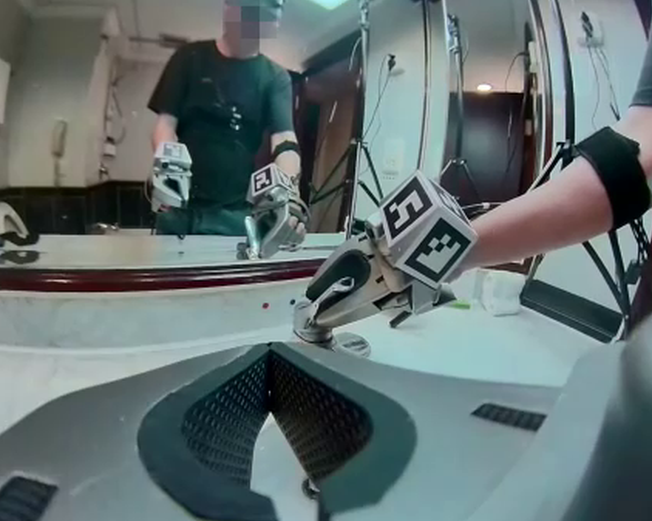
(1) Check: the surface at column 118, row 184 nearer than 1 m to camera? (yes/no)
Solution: No
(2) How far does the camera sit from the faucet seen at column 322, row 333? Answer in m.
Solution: 0.299
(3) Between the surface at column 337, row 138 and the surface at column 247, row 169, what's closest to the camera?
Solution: surface at column 247, row 169
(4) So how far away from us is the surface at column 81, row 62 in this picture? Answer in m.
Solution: 0.589
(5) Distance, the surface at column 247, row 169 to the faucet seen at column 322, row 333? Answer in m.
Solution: 0.744
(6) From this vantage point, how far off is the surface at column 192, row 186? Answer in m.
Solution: 0.723
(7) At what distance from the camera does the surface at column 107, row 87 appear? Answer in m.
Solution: 0.954
